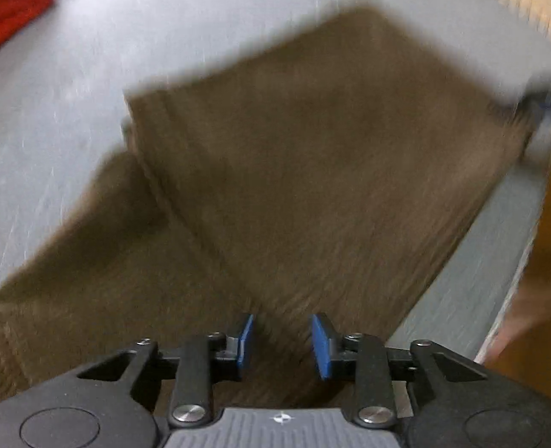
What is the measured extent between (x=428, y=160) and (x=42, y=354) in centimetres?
38.6

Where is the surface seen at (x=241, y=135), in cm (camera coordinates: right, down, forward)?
(-3.0, -7.8, 27.3)

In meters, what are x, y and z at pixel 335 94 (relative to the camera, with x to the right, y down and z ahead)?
(0.060, -0.134, 0.304)

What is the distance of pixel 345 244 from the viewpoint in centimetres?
23.8

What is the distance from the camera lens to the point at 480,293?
223mm

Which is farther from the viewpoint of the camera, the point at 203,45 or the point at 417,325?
the point at 203,45

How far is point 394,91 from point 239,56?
17.8cm

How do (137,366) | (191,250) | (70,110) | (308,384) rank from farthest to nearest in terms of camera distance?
(70,110) → (191,250) → (308,384) → (137,366)

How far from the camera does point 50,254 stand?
0.701 feet

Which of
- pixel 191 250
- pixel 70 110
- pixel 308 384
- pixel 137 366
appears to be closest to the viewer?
pixel 137 366

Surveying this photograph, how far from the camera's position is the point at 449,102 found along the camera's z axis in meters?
0.318

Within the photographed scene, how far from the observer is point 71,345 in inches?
7.61

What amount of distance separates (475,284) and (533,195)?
0.515ft

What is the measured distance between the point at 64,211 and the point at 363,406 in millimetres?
292

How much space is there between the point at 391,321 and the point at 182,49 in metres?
0.387

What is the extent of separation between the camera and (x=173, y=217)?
0.240m

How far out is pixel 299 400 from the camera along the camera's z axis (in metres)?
0.175

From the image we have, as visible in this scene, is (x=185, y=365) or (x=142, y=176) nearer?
(x=185, y=365)

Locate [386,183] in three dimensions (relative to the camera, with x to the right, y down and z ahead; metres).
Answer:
(0.096, -0.036, 0.263)

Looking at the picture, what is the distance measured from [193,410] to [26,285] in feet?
0.804

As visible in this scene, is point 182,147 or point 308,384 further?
point 182,147

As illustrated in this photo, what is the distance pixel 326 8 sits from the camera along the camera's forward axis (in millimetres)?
409

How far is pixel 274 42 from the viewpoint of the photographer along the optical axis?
0.328m
